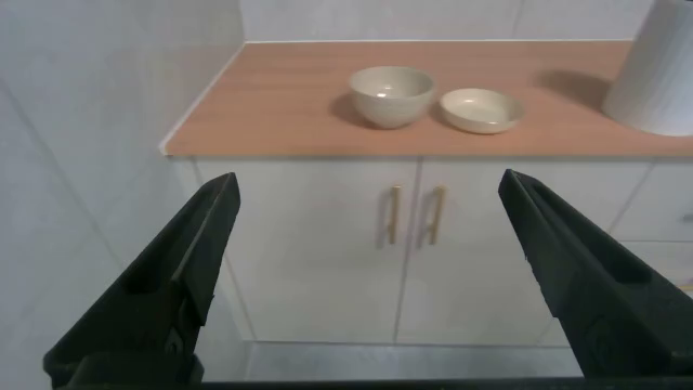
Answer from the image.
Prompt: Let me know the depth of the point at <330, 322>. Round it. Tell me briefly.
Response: The point at <330, 322> sits about 0.91 meters away.

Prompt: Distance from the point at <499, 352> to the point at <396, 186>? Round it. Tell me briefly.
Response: They're about 0.74 meters apart.

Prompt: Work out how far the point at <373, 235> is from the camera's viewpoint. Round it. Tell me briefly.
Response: Looks like 0.70 meters.

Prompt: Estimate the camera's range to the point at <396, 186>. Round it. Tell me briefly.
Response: Its depth is about 0.61 meters.

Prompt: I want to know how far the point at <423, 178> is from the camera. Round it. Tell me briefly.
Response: The camera is 0.61 meters from the point at <423, 178>.

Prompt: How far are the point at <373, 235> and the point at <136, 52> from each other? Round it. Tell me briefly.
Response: I'd say 0.50 meters.

